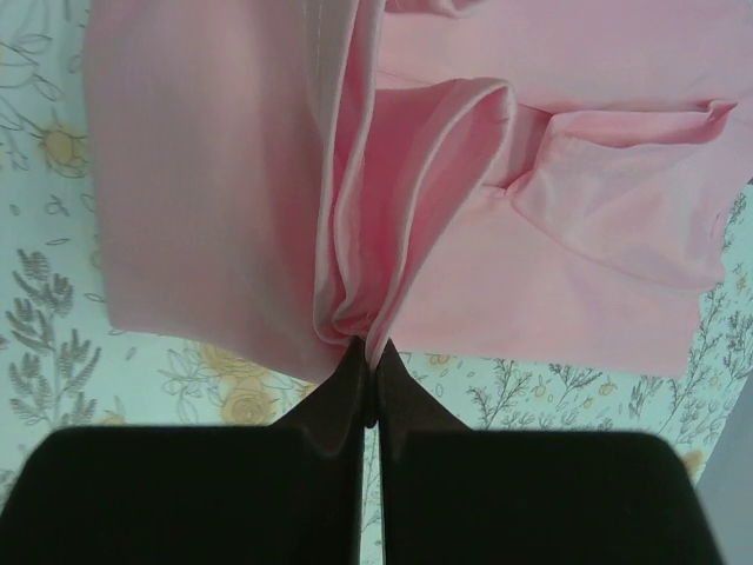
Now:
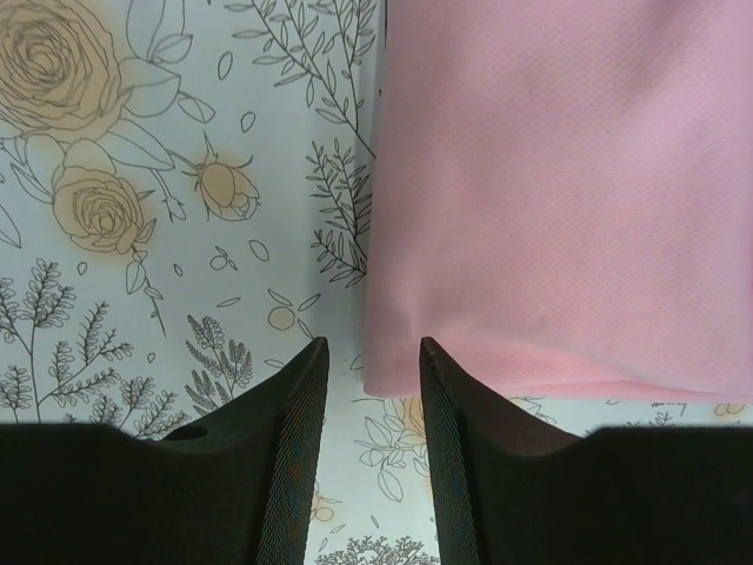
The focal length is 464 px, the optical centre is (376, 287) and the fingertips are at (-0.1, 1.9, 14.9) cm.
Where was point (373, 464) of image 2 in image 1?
[173, 392]
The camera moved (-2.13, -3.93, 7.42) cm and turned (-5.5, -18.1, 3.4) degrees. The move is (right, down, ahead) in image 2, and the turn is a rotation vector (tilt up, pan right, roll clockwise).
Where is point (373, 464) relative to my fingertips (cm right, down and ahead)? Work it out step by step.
In image 1: (173, 392)
Lens distortion: small
With the camera's turn undone = (173, 392) rotated by (5.5, 18.1, -3.4) degrees = (338, 346)
Shift in y = 346 − 464 = -118 px
Pixels from centre = 346 − 287 = 59 px
Depth = (focal length × move down − pixels from centre × move ahead) ÷ shift = (464 × (-3.93) − 59 × 7.42) ÷ (-118) = (-1823.52 − 437.78) ÷ (-118) = -2261.3 ÷ (-118) = 19.2 cm
Right of the camera = (x − centre x) × depth ÷ focal length = (373 − 376) × 19.2 ÷ 464 = -0.1 cm
Down from the camera = (y − centre y) × depth ÷ focal length = (464 − 287) × 19.2 ÷ 464 = 7.3 cm
Offset = (right, down, depth) − fingertips = (-0.1, 7.3, 19.2) − (-0.1, 1.9, 14.9) = (0.0, 5.4, 4.3) cm
Would closing now pinch that exact spot? no
